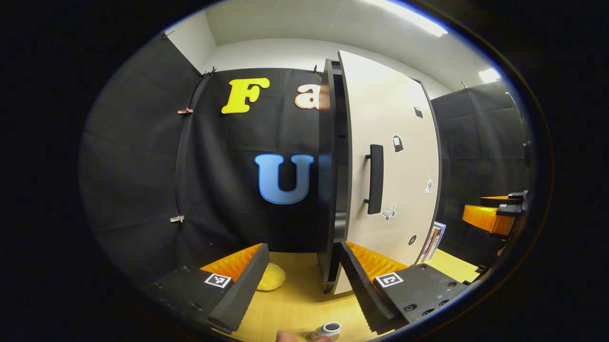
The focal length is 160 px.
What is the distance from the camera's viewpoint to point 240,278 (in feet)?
0.248

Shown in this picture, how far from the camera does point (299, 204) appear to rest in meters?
0.770

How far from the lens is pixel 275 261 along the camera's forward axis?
25.50 inches

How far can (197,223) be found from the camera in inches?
26.16

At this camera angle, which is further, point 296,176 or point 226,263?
point 296,176

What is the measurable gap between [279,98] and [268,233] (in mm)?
867

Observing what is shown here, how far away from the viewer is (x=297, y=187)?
770 mm

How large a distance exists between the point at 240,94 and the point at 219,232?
3.027ft

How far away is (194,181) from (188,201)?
13.7 cm

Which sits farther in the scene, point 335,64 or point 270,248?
point 270,248

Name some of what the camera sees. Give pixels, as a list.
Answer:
- pale cap [329, 329]
- wooden table [304, 294]
- door [395, 157]

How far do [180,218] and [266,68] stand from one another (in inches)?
46.38

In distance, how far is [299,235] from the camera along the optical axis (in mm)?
770

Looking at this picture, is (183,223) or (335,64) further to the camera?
(183,223)

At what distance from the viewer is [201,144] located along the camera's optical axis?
2.258 ft

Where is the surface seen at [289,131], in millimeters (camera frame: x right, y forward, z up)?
(-75, 775, 245)

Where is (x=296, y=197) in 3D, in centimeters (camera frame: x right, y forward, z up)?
(-4.1, 76.9, -14.5)

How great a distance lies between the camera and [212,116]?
0.711 m
